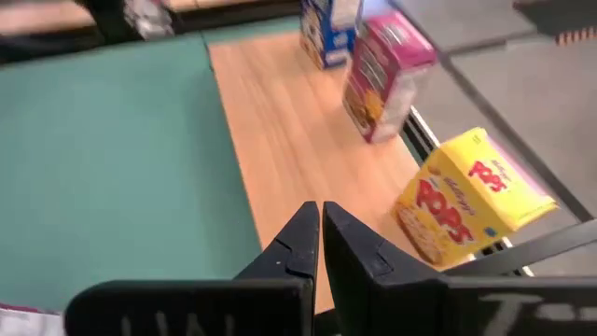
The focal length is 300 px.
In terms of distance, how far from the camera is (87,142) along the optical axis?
39.2 cm

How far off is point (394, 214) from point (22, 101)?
517mm

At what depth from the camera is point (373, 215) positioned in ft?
1.022

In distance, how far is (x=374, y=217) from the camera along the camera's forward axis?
0.311 m

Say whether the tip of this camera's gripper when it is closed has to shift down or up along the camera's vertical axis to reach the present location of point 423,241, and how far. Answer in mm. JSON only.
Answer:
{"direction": "down", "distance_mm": 50}

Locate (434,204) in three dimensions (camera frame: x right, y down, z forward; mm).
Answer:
(108, 31, 239)

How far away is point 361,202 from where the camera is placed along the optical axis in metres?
0.319

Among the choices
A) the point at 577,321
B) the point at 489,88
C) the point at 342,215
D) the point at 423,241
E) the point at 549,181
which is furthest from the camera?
the point at 489,88

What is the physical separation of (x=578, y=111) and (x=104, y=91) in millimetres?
2148

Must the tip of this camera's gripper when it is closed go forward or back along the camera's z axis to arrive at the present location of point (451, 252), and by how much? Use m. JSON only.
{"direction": "forward", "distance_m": 0.131}

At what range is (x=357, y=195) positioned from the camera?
323mm

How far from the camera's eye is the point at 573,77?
1752 mm

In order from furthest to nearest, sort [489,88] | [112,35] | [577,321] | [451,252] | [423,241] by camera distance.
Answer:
[489,88], [112,35], [423,241], [451,252], [577,321]

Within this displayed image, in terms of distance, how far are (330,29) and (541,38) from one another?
228.6cm

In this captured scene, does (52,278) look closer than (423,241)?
No

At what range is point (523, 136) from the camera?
4.921ft

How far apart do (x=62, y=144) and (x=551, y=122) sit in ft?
6.604

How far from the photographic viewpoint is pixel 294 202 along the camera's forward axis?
0.316 m

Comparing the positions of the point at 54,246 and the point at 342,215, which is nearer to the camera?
the point at 342,215

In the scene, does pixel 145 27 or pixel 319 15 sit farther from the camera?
pixel 145 27

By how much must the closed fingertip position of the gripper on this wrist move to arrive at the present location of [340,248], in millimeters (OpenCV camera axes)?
(1, 4, -28)

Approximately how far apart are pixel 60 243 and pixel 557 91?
224.9cm

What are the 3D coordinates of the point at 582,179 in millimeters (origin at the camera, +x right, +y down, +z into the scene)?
(1314, 67, 1383)

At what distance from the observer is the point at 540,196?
0.188 m

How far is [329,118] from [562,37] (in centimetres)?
241.1

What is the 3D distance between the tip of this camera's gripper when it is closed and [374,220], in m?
0.214

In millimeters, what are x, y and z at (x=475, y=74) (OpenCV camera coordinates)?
(1023, -525, 1732)
